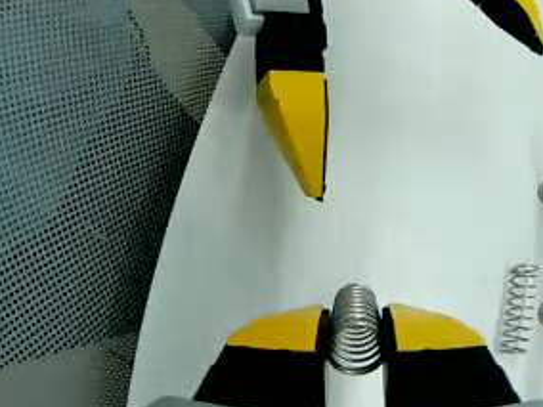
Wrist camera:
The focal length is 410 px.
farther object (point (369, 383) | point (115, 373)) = point (115, 373)
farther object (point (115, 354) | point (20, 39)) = point (115, 354)
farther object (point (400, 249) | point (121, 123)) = point (121, 123)
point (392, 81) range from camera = 25.5cm
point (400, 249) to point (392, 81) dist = 11.6cm
